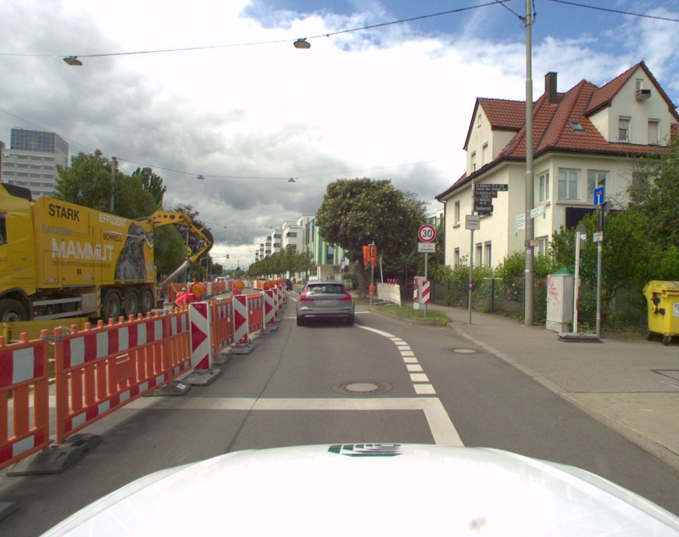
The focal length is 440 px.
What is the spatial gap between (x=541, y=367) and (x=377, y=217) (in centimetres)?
1780

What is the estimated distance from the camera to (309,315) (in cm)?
1325

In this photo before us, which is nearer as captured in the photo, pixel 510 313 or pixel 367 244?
pixel 510 313

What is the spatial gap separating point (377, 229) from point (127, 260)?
12.3 meters

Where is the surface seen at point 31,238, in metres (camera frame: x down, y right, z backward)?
(-0.75, -7.68, -11.51)

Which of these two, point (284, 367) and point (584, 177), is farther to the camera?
point (584, 177)

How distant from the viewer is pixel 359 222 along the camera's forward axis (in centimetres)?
2376

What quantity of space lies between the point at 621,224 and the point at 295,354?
8840 millimetres

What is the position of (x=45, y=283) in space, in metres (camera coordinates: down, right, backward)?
(0.39, -7.67, -12.01)

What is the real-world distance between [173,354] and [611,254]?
10.6 metres

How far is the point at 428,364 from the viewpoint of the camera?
300 inches

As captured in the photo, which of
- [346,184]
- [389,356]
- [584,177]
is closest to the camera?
[389,356]

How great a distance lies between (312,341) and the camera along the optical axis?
10.7m

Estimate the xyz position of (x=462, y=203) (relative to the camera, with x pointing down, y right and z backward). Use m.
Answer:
(-4.21, 8.08, -28.71)

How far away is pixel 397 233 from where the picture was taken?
2498cm

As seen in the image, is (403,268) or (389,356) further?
(403,268)

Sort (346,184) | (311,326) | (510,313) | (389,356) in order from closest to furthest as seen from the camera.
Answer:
1. (389,356)
2. (311,326)
3. (510,313)
4. (346,184)

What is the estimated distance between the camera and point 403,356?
8413 mm

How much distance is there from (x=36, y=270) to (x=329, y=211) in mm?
15581

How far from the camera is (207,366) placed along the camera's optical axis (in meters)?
6.91

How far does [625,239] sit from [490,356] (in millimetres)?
5895

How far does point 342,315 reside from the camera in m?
13.2

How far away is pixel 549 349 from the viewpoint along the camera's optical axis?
28.2 feet
